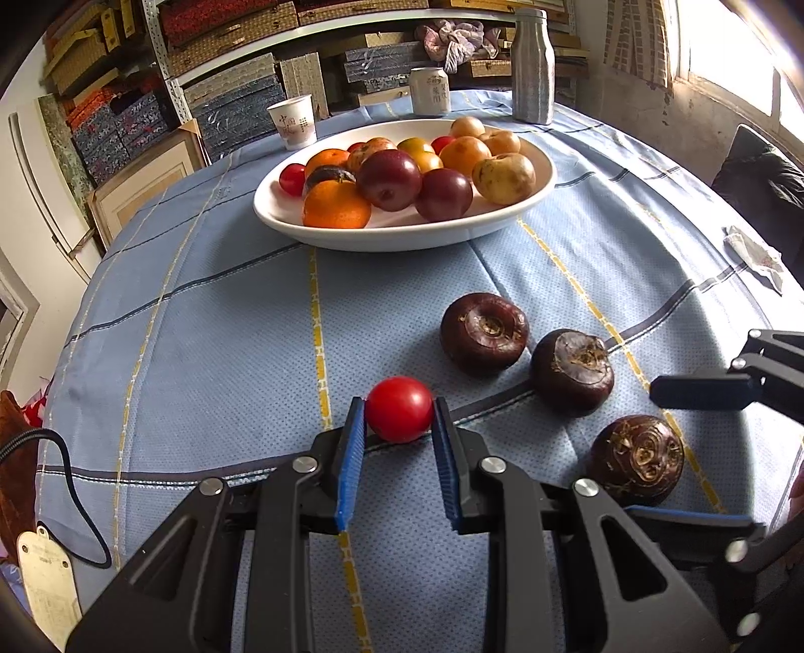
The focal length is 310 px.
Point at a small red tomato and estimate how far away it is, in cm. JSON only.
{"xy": [398, 408], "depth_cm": 11.0}
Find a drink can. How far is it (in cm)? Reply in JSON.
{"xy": [430, 92], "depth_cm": 38.4}
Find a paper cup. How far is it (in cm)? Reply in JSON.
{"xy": [293, 121], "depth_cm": 36.8}
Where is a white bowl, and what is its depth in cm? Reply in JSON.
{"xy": [402, 236], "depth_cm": 15.7}
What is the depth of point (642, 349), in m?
0.130
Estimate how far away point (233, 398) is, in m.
0.151
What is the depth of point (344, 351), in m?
0.160
